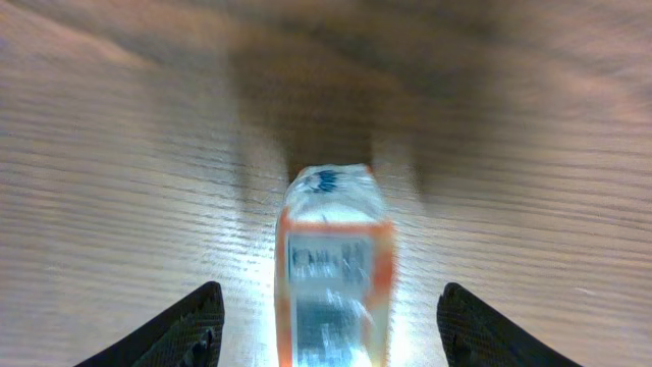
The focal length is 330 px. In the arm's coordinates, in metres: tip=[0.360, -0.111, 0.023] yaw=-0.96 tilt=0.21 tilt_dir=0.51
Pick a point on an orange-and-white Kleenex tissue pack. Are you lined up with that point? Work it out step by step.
Orange-and-white Kleenex tissue pack: pixel (333, 225)
Spot straight below the gripper: (325, 300)
Gap right in the picture ≈ 0.001 m
Gap up in the picture ≈ 0.027 m
Picture right, in the arm's axes = (cos(yaw), sin(yaw)) = (cos(-0.96), sin(-0.96)) = (0.574, -0.819)
Picture up, in the arm's axes = (-sin(yaw), cos(yaw)) = (0.819, 0.574)
Move = gap right · picture right + gap up · picture up = 0.001 · (0.574, -0.819) + 0.027 · (0.819, 0.574) = (0.023, 0.015) m
Target = tip + move = (0.360, -0.111) + (0.023, 0.015) = (0.383, -0.096) m
Length of the move = √(0.023² + 0.015²) = 0.027 m
Lined up (within 0.02 m)? 0.027 ≥ 0.02, so no
